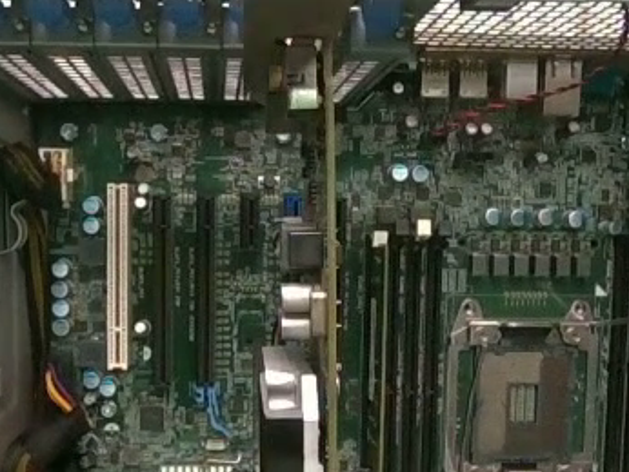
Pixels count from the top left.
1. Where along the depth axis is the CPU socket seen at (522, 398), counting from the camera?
Its depth is about 36.0cm.
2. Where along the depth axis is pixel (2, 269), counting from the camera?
Its depth is about 28.6cm.
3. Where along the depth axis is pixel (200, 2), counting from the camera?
Its depth is about 22.0cm.
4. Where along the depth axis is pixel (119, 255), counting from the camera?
Its depth is about 32.3cm.
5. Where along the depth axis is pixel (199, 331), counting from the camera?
Its depth is about 33.9cm.
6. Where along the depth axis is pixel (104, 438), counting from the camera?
Its depth is about 33.4cm.
